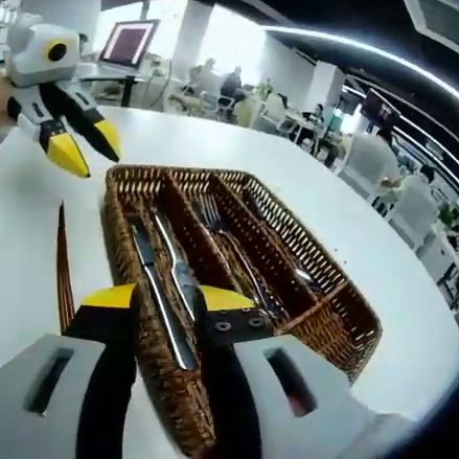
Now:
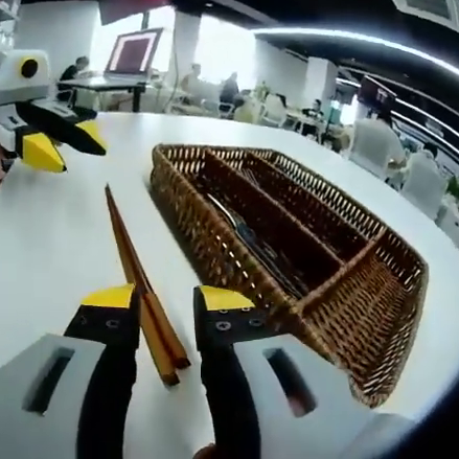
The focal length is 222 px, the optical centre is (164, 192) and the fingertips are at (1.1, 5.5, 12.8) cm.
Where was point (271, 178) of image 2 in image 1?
[233, 208]
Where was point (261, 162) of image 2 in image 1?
[226, 189]
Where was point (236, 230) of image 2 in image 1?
[173, 270]
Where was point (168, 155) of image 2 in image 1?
[125, 175]
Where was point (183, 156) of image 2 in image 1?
[142, 176]
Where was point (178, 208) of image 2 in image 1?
[116, 241]
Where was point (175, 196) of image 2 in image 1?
[115, 228]
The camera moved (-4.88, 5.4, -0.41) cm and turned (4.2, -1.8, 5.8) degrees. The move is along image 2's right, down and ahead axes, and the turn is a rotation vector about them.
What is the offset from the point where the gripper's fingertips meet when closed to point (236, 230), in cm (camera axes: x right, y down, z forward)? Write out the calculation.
Same point in image 1: (173, 270)
Lens distortion: small
Without the rotation = (173, 270) rotated by (-4.2, 1.8, -5.8) degrees = (189, 287)
Shift in y = 287 - 230 = 57 px
Pixels from centre = 287 - 192 = 95 px
Depth = (focal length * move down - pixels from centre * move ahead) / shift = (222 * 5.4 - 95 * (-0.41)) / 57 = (1198.8 - (-38.95)) / 57 = 1237.75 / 57 = 21.7 cm
Right of the camera: about 7.5 cm
Down from the camera: about 3.9 cm
From the fingertips = (right, down, depth) - fingertips = (7.5, 3.9, 21.7) - (1.1, 5.5, 12.8) = (6.4, -1.6, 8.9) cm
Between the fingers? no
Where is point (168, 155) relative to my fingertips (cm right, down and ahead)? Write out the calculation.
Same point in image 1: (125, 175)
Lens distortion: small
Without the rotation = (125, 175) rotated by (-4.2, 1.8, -5.8) degrees = (132, 195)
Shift in y = 195 - 155 = 40 px
Pixels from centre = 195 - 192 = 3 px
Depth = (focal length * move down - pixels from centre * move ahead) / shift = (222 * 5.4 - 3 * (-0.41)) / 40 = (1198.8 - (-1.23)) / 40 = 1200.03 / 40 = 30.0 cm
Right of the camera = (x - centre x) * depth / focal length = (168 - 164) * 30.0 / 222 = 0.5 cm
Down from the camera = (y - centre y) * depth / focal length = (155 - 192) * 30.0 / 222 = -5.0 cm
From the fingertips = (right, down, depth) - fingertips = (0.5, -5.0, 30.0) - (1.1, 5.5, 12.8) = (-0.6, -10.5, 17.2) cm
Between the fingers? no
